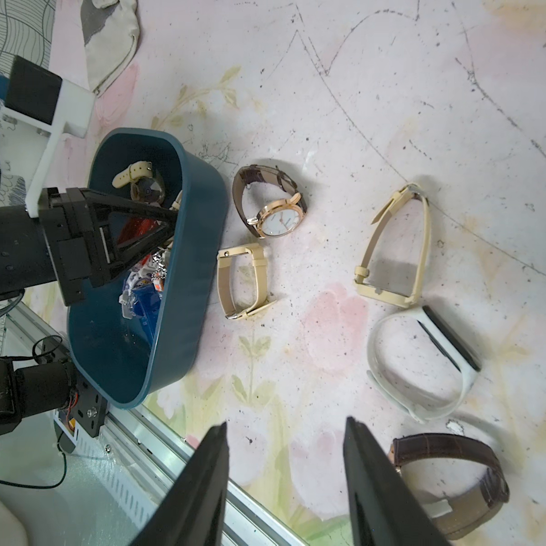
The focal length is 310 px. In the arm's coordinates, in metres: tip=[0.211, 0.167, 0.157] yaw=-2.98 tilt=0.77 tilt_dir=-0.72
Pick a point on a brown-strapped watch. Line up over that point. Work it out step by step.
Brown-strapped watch: at (458, 514)
Spot straight below the gripper: (392, 361)
Error right in the image: about 0.039 m
Error up in the image: about -0.079 m
Image right, in the arm's axes = (cos(yaw), sin(yaw)) = (cos(-2.98), sin(-2.98)) = (-0.987, -0.161)
Image up, in the arm's axes = (-sin(yaw), cos(yaw)) = (0.161, -0.987)
Move = error right * image right + error up * image up = 0.039 * (-0.987, -0.161) + (-0.079) * (0.161, -0.987) = (-0.051, 0.072) m
Goal = tip + move = (0.211, 0.167) + (-0.051, 0.072) = (0.160, 0.239) m
Length of the move = sqrt((-0.051)^2 + 0.072^2) = 0.088 m
Lined up before moving (within 0.02 m)? 0.088 >= 0.02, so no
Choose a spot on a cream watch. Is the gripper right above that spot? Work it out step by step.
Cream watch: at (252, 249)
Spot straight below the gripper: (392, 361)
Error right in the image: about -0.109 m
Error up in the image: about 0.082 m
Image right, in the arm's axes = (cos(yaw), sin(yaw)) = (cos(-2.98), sin(-2.98)) = (-0.987, -0.161)
Image up, in the arm's axes = (-sin(yaw), cos(yaw)) = (0.161, -0.987)
Move = error right * image right + error up * image up = -0.109 * (-0.987, -0.161) + 0.082 * (0.161, -0.987) = (0.121, -0.063) m
Goal = tip + move = (0.211, 0.167) + (0.121, -0.063) = (0.332, 0.104) m
Length of the move = sqrt(0.121^2 + (-0.063)^2) = 0.136 m
Lined up (within 0.02 m)? 0.136 >= 0.02, so no
